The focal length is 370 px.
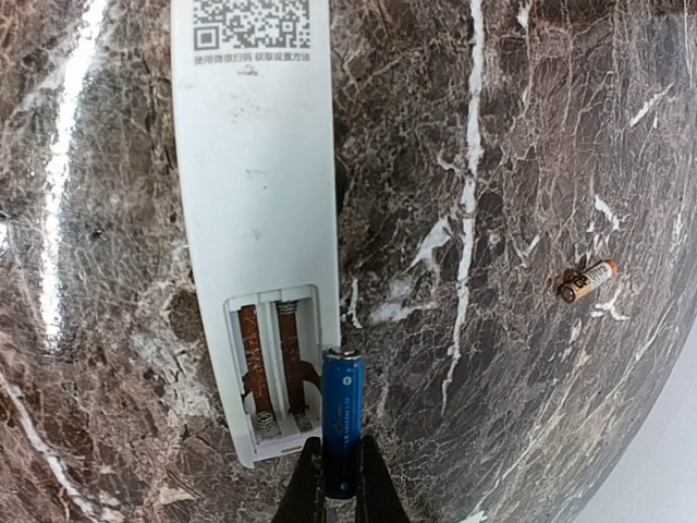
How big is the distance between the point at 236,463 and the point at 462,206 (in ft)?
0.42

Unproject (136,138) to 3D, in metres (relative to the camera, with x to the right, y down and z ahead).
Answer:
(-0.052, -0.032, 0.083)

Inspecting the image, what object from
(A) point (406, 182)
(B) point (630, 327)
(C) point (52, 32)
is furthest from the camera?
(B) point (630, 327)

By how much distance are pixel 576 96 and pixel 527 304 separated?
0.10 metres

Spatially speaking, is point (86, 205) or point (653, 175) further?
point (653, 175)

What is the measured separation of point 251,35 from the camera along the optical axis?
0.07 meters

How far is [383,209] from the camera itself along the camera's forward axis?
0.379 ft

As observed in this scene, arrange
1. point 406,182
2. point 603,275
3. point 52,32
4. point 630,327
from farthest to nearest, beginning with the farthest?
point 630,327
point 603,275
point 406,182
point 52,32

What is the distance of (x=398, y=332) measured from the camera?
134 millimetres

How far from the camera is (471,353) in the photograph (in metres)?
0.15

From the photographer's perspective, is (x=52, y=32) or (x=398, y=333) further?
(x=398, y=333)

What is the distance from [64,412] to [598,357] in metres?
0.30

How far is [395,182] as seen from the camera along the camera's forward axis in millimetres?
114

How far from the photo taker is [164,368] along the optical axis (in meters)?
0.11

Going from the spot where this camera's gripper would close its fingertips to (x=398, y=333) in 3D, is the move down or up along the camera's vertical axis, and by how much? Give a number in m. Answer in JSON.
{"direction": "up", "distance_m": 0.026}

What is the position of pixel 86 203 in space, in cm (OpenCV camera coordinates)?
(-6.7, -1.6, 8.3)

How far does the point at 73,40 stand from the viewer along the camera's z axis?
0.221 feet

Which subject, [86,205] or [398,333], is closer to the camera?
[86,205]

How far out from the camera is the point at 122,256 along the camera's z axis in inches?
3.58

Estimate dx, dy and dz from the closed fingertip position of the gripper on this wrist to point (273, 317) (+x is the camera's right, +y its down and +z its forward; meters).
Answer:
(-0.018, -0.037, 0.009)

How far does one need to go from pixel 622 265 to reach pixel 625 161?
67 millimetres

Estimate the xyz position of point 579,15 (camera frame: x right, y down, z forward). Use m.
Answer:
(0.111, -0.113, 0.120)

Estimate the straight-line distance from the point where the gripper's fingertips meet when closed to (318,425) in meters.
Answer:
0.02

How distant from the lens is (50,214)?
0.261 ft

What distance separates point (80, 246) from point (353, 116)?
86 mm

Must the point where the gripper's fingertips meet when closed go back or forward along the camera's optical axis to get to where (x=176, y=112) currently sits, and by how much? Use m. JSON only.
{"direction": "back", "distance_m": 0.026}

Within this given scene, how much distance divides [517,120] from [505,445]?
189 mm
